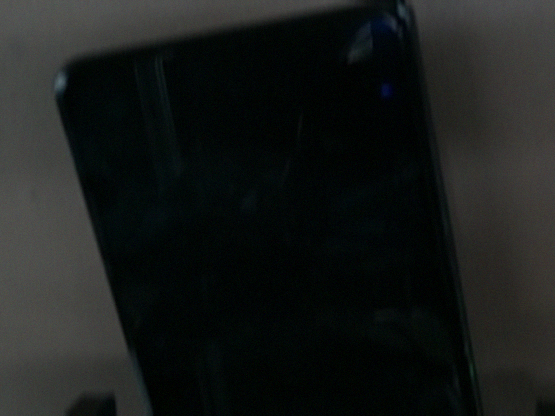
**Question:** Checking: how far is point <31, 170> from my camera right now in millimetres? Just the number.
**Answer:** 154

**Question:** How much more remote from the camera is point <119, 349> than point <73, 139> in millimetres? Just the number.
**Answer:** 31

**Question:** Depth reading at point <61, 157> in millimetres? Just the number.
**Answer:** 152

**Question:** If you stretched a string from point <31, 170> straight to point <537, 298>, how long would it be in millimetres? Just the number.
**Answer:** 110

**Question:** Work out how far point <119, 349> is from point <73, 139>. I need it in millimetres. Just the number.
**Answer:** 53

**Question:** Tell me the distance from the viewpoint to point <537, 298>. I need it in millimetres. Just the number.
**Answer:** 147

